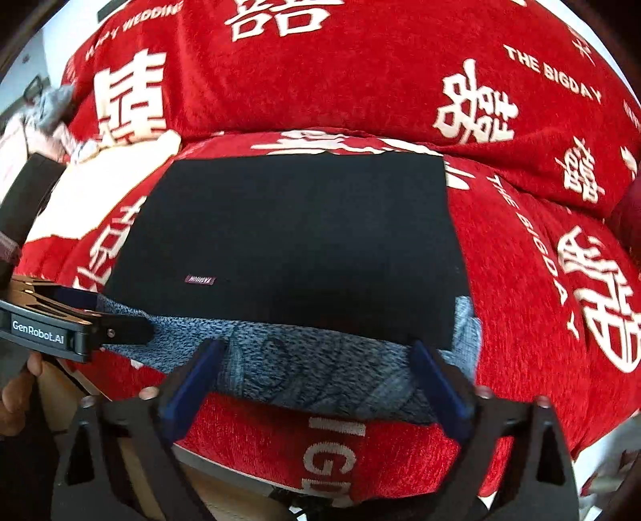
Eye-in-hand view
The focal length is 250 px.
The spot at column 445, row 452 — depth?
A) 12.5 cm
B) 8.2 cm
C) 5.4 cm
A
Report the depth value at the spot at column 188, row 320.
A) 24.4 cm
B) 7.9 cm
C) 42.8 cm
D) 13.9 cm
D
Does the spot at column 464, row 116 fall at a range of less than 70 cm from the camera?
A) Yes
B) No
A
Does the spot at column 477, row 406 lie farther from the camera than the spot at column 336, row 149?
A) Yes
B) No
B
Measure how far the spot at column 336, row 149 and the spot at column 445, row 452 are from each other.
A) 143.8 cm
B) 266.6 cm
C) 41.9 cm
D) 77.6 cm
C
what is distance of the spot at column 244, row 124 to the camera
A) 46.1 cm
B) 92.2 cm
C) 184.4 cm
A
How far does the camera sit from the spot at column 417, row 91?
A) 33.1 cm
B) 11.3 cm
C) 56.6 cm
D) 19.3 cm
A
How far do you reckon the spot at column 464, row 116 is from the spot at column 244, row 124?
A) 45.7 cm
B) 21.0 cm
A
